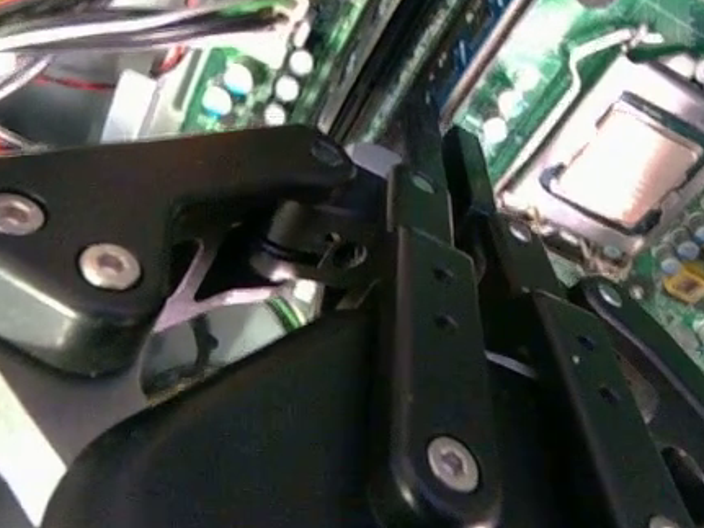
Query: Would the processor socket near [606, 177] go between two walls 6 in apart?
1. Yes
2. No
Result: 1
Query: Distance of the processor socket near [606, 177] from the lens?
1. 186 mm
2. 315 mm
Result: 1
